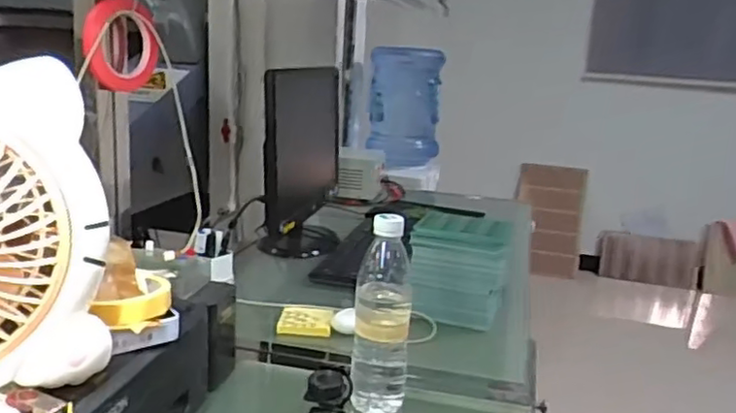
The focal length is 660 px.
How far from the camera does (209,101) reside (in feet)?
5.78

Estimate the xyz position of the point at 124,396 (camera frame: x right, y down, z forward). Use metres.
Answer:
(-0.204, 0.159, 0.550)

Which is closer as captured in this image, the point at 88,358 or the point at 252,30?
the point at 88,358

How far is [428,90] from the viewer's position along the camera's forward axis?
1.98m

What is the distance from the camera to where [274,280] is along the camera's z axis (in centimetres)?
135.6

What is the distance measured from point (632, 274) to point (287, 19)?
1.60 metres

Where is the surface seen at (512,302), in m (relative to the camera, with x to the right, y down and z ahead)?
(0.228, 0.153, 1.041)

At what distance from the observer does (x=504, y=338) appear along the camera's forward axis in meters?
0.96

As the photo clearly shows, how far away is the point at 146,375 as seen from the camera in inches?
22.93

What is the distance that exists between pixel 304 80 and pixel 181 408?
97.1 cm

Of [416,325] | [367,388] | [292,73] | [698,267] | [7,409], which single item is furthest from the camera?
[698,267]

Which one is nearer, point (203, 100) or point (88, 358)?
point (88, 358)

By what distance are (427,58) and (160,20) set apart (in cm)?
75.0

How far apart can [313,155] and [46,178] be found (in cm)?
100.1

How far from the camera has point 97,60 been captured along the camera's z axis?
78.7 cm

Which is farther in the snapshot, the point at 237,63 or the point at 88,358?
the point at 237,63

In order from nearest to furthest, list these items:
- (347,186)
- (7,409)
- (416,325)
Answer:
(7,409) < (416,325) < (347,186)

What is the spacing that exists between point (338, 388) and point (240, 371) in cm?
16.7

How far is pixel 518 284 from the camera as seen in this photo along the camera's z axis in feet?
3.52

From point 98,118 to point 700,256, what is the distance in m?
2.14

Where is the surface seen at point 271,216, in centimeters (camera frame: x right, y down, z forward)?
(-16.9, 1.8, 115.0)

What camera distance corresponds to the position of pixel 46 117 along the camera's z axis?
484 mm

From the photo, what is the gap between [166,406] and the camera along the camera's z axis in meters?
0.63
